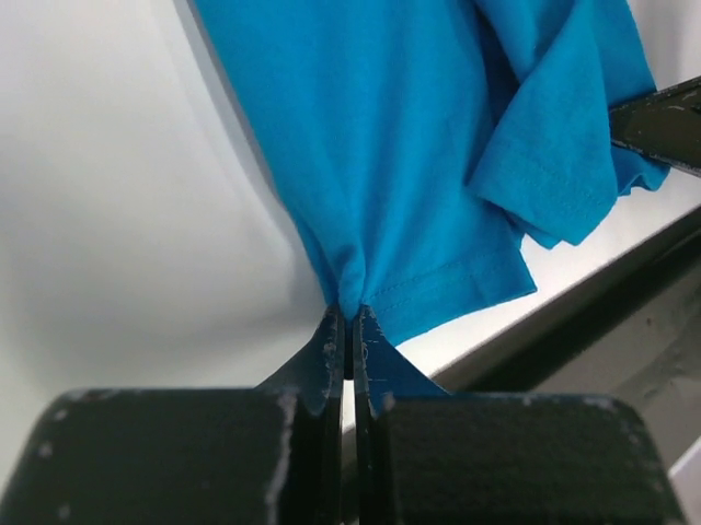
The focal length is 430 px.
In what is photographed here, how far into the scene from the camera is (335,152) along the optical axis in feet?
0.479

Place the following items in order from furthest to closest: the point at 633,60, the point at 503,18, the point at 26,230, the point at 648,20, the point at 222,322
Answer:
the point at 648,20 → the point at 633,60 → the point at 503,18 → the point at 222,322 → the point at 26,230

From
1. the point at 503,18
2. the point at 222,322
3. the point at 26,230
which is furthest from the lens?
the point at 503,18

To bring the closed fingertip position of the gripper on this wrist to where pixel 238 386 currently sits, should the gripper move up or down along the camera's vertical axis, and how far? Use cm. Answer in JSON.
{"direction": "down", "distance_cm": 2.4}

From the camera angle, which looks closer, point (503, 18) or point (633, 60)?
point (503, 18)

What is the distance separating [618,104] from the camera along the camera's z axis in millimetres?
192

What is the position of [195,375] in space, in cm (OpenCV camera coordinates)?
(-5.0, 3.5, 13.5)

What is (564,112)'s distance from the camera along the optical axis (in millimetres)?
168

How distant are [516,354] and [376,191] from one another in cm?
11.0

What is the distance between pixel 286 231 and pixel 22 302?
76mm

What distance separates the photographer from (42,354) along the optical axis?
11.5 centimetres

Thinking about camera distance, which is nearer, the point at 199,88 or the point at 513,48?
the point at 199,88

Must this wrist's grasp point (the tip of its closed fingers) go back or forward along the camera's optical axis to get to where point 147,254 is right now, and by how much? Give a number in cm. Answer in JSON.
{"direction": "back", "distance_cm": 2.5}

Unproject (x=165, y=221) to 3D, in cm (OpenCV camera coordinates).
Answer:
(-5.6, -1.3, 12.6)

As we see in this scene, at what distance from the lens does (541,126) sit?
0.167 meters

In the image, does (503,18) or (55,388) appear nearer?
(55,388)

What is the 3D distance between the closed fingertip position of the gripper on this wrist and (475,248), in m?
0.065

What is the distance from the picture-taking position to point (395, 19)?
149 millimetres

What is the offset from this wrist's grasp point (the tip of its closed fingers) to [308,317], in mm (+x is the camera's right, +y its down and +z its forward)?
(-14, 1, 2)

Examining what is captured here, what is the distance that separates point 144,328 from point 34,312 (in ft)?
0.090

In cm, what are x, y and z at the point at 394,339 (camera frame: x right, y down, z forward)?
(1.5, 2.8, 16.4)

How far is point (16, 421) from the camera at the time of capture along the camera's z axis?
0.375 feet

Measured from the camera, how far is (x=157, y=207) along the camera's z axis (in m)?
0.125

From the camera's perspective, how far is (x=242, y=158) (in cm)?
13.5

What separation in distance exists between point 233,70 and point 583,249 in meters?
0.186

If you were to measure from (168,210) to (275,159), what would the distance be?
36mm

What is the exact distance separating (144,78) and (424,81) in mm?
96
